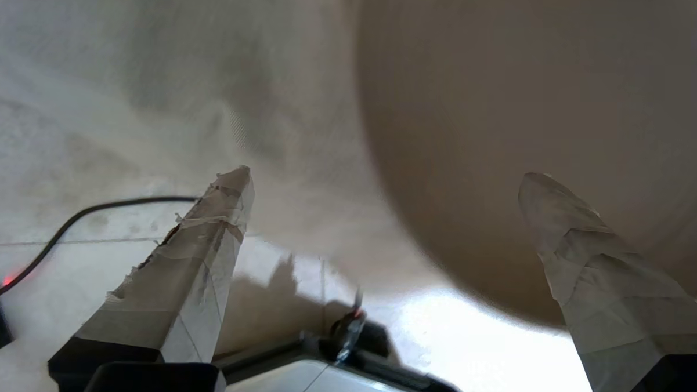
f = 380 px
(1) Give me the depth of point [592, 36]. (in metres)
Solution: 0.169 m or so.
(2) Depth estimate for the cloth at [130, 107], please. (in metres)
Solution: That's 0.167 m.
(3) Do you think point [645, 121] or point [297, 296] is closer to the camera?
Solution: Point [645, 121].
(4) What's the camera depth reading for the plate at [537, 107]? (in metres)
Solution: Its depth is about 0.170 m.
